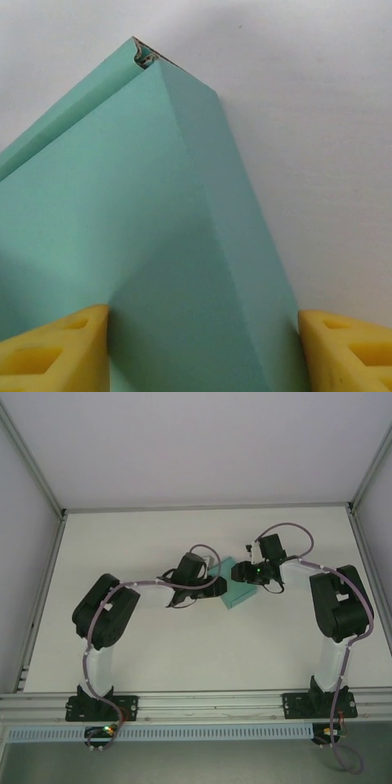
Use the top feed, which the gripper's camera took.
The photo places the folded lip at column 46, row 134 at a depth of 10.4 cm.
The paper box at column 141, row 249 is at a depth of 8.5 cm.
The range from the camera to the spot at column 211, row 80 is 11.7 cm.
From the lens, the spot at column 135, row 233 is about 8.6 cm away.
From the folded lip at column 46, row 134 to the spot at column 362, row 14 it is 9.9 cm.
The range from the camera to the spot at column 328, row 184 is 9.5 cm.
